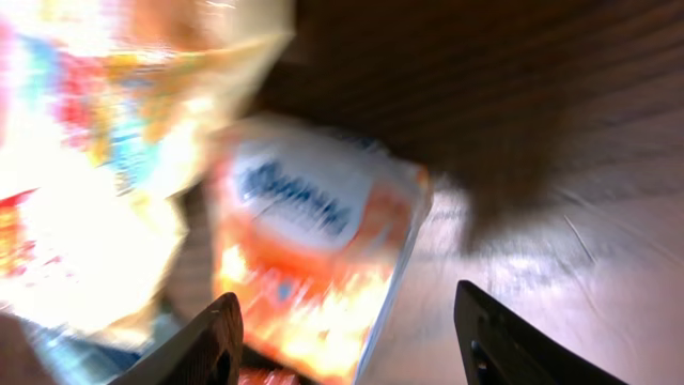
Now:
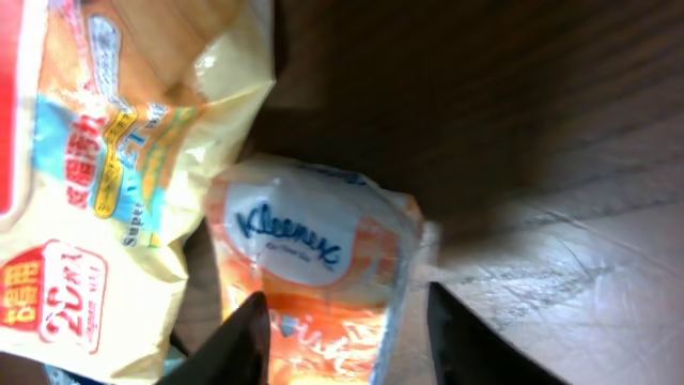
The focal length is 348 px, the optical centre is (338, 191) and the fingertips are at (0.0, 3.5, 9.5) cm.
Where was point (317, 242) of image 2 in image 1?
[331, 202]
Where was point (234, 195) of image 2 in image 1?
[243, 151]
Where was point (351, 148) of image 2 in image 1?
[366, 110]
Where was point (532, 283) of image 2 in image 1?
[532, 262]
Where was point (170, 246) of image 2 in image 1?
[167, 200]
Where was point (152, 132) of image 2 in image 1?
[161, 76]
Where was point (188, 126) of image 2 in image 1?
[195, 73]
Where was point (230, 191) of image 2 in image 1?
[239, 148]
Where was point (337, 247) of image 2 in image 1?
[351, 209]
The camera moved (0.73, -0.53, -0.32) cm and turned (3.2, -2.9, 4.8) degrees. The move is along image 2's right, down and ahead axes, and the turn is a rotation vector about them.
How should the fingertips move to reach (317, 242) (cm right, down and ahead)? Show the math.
Same point in image 1: (331, 202)
Lens distortion: small
Corrected for the turn = (331, 202) rotated by (-3.2, 2.9, -4.8) degrees = (350, 221)
Shift in x = 350 - 317 = 33 px
Pixels from centre = 350 - 338 = 12 px
Depth = (focal length * move right - pixels from centre * move ahead) / shift = (348 * 0.73 - 12 * (-0.32)) / 33 = (254.04 - (-3.84)) / 33 = 257.88 / 33 = 7.8 cm
Right of the camera = (x - centre x) * depth / focal length = (317 - 338) * 7.8 / 348 = -0.5 cm
Down from the camera = (y - centre y) * depth / focal length = (242 - 191) * 7.8 / 348 = 1.1 cm
Offset = (right, down, depth) - fingertips = (-0.5, 1.1, 7.8) - (0.0, 3.5, 9.5) = (-0.5, -2.4, -1.7) cm
Would the fingertips close on that exact spot? no
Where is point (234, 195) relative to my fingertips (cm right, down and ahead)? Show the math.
Same point in image 1: (243, 151)
Lens distortion: small
Corrected for the turn = (243, 151) rotated by (-3.2, 2.9, -4.8) degrees = (260, 178)
Shift in x = 260 - 234 = 26 px
Pixels from centre = 260 - 338 = -78 px
Depth = (focal length * move right - pixels from centre * move ahead) / shift = (348 * 0.73 - (-78) * (-0.32)) / 26 = (254.04 - 24.96) / 26 = 229.08 / 26 = 8.8 cm
Right of the camera = (x - centre x) * depth / focal length = (234 - 338) * 8.8 / 348 = -2.6 cm
Down from the camera = (y - centre y) * depth / focal length = (195 - 191) * 8.8 / 348 = 0.1 cm
Offset = (right, down, depth) - fingertips = (-2.6, 0.1, 8.8) - (0.0, 3.5, 9.5) = (-2.6, -3.4, -0.7) cm
Would the fingertips close on that exact spot? no
